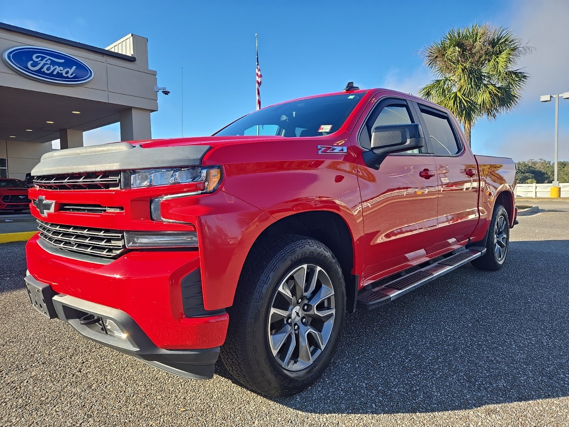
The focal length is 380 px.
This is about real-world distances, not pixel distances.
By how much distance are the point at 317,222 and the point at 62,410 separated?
1750 millimetres

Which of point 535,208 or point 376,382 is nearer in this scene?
point 376,382

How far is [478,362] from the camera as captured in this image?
2.51 meters

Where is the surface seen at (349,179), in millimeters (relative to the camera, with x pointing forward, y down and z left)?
(2486, -224, -424)

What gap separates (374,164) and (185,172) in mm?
1455

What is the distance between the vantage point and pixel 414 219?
3.10 m

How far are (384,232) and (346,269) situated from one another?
0.43 meters

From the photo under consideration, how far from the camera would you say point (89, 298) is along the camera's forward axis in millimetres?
1866

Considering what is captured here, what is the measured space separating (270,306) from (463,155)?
314 centimetres

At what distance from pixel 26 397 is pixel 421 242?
294 centimetres

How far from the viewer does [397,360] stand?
252 centimetres

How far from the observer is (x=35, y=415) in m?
1.94

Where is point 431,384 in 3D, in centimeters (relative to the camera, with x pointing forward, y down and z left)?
(224, 100, -87)

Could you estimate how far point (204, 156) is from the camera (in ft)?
5.82

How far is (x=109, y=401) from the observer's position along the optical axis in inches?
81.4

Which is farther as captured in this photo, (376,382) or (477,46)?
(477,46)

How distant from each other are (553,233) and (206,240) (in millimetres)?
9144

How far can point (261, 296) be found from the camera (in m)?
1.90

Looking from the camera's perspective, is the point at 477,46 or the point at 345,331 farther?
the point at 477,46

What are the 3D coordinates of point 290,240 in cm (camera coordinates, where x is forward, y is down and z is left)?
(213, 15, -3)

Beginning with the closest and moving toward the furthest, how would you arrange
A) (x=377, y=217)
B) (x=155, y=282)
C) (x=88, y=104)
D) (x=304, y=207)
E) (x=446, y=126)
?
(x=155, y=282) → (x=304, y=207) → (x=377, y=217) → (x=446, y=126) → (x=88, y=104)

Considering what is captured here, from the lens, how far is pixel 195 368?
71.2 inches

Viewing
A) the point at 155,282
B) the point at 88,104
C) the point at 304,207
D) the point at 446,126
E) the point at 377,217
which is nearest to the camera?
the point at 155,282
